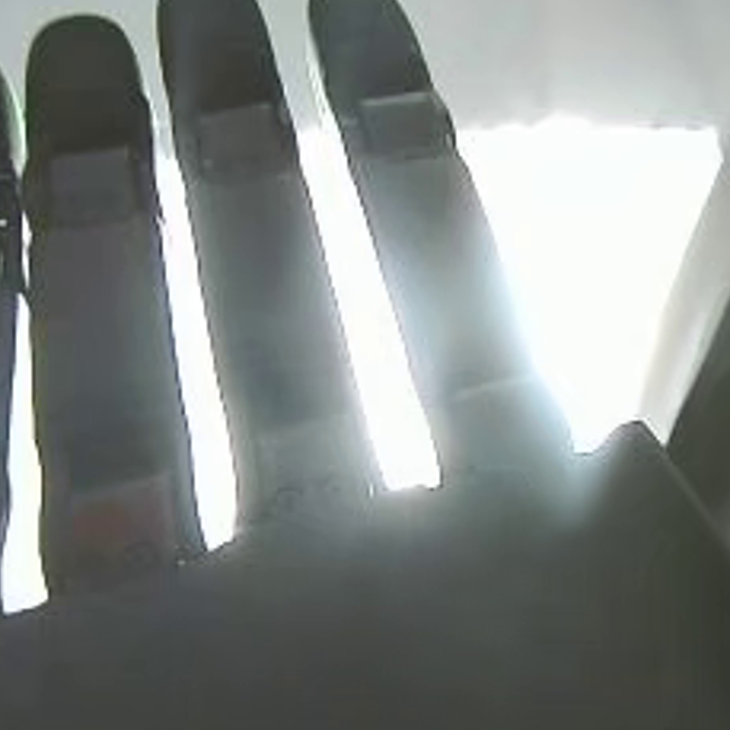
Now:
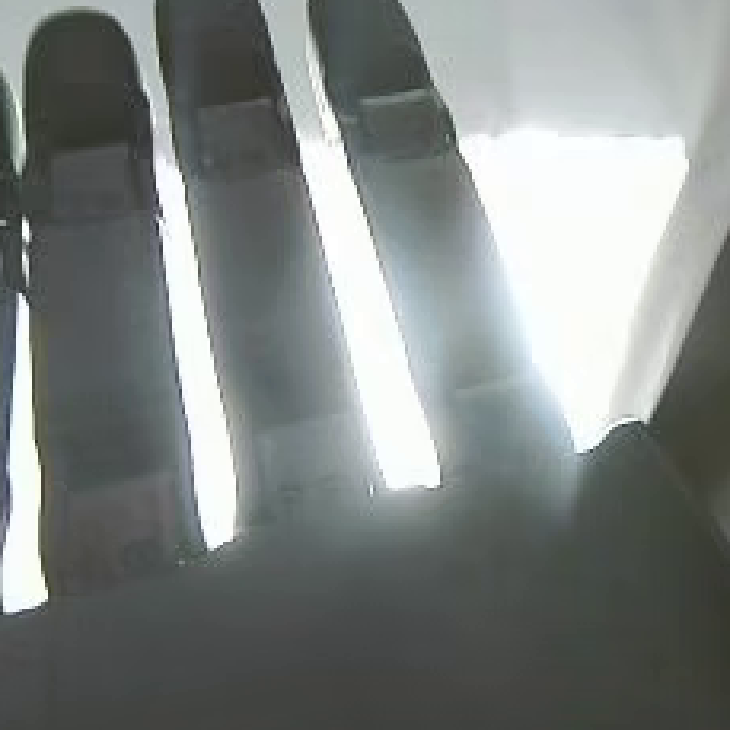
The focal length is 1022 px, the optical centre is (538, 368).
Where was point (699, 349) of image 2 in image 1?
out of view
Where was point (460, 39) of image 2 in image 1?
[495, 29]
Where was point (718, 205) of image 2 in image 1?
out of view
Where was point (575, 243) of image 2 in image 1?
[607, 235]
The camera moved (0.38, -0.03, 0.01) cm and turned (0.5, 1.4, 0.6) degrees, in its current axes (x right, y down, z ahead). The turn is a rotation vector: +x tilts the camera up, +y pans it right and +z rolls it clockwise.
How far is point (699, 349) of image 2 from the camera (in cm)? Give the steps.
Match in image 1: out of view, so can't triangulate
Estimated depth: about 72.5 cm
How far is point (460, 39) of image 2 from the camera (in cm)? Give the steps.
Match in image 1: (495, 29)
Lens distortion: small
Without the rotation = (495, 29) rotated by (-0.5, -1.4, -0.6) degrees = (467, 39)
Parallax in x = 467 - 460 = 7 px, too small to triangulate
Estimated depth: about 53.7 cm
